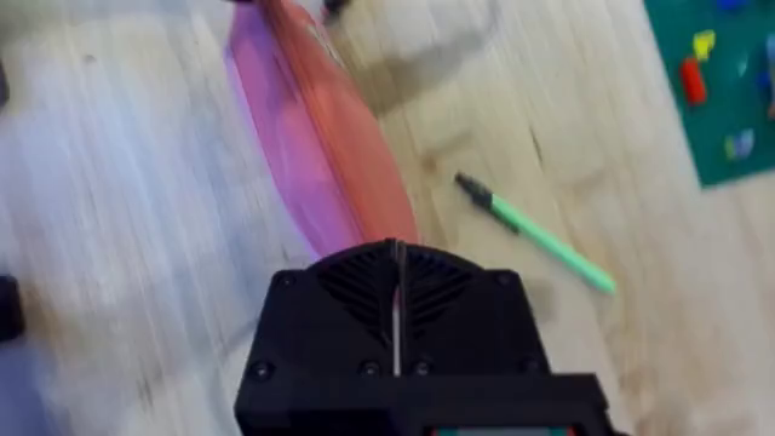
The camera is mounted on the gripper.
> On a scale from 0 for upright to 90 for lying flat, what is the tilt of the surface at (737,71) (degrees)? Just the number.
87
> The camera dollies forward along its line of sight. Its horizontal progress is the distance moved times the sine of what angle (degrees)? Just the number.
3
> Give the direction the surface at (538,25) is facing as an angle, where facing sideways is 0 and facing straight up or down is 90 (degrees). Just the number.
90
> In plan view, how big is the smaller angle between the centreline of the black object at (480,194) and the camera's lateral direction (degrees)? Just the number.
39
